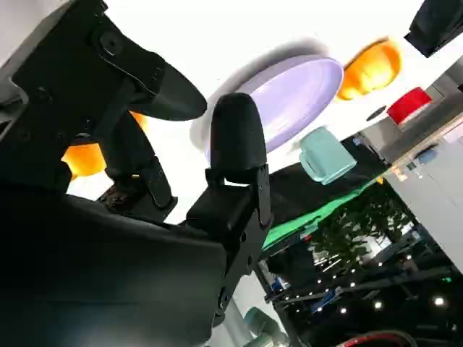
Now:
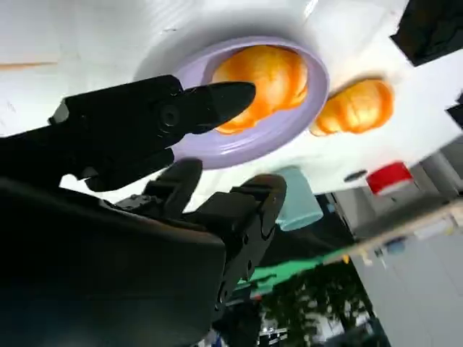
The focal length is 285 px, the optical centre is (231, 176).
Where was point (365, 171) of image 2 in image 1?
[385, 106]
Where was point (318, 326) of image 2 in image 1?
[366, 245]
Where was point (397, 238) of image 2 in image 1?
[428, 147]
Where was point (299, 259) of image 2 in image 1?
[339, 197]
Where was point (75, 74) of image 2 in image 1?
[153, 136]
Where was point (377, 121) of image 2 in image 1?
[390, 80]
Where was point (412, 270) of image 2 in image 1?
[448, 173]
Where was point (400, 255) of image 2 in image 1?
[434, 161]
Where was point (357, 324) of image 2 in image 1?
[403, 234]
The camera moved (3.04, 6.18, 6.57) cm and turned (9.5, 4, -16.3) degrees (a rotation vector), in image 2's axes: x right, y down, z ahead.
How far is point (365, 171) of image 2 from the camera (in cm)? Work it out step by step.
In image 1: (385, 106)
Lens distortion: small
Corrected for the turn = (385, 106) rotated by (-9.5, -4, 16.3) degrees = (365, 196)
Parallax in y = 196 - 171 = 25 px
Pixels from centre = 196 - 176 = 20 px
Depth = (focal length · move down - pixels from centre · move ahead) / parallax = (285 · 6.18 - 20 · 6.57) / 25 = (1761.3 - 131.4) / 25 = 1629.9 / 25 = 65.2 cm
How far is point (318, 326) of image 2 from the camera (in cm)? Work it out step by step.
In image 1: (366, 245)
Lens distortion: small
Corrected for the turn = (366, 245) rotated by (-9.5, -4, 16.3) degrees = (318, 329)
Parallax in y = 329 - 326 = 3 px, too small to triangulate
Depth ≈ 407.3 cm
